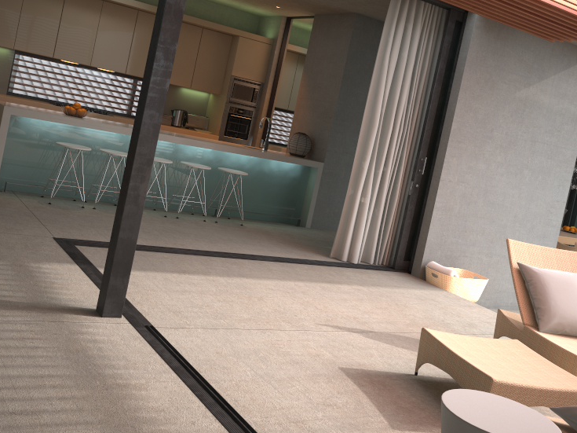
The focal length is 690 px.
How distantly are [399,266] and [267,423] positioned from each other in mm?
4668

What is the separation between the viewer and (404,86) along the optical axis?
7431 mm

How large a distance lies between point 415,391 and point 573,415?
3.59 feet

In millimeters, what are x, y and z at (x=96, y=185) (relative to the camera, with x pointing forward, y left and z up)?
(7716, 2147, 343)

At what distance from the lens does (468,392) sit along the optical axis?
3.08 m

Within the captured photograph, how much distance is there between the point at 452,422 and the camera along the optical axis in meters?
2.81

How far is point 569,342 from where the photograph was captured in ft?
16.4

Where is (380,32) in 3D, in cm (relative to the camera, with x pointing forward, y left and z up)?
(931, -126, 251)

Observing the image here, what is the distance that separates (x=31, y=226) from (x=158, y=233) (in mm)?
1288

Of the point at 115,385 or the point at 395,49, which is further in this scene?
the point at 395,49

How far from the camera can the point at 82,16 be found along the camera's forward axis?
939 centimetres

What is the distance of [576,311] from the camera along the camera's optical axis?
5166mm

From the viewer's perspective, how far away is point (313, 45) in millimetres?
9806

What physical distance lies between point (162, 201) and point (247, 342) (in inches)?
165

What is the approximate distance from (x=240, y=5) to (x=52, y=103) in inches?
126

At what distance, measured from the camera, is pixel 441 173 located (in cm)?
750

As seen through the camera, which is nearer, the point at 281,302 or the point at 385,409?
the point at 385,409

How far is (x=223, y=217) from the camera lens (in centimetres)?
877

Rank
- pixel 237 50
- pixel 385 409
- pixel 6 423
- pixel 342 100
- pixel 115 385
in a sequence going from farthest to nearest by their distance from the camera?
pixel 237 50 → pixel 342 100 → pixel 385 409 → pixel 115 385 → pixel 6 423

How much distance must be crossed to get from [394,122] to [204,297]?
11.1 ft

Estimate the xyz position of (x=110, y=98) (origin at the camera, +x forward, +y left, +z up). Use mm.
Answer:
(10417, 2720, 1792)

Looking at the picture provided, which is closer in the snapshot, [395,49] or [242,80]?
[395,49]

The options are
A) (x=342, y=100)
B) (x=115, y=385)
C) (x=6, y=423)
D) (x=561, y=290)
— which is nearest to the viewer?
(x=6, y=423)
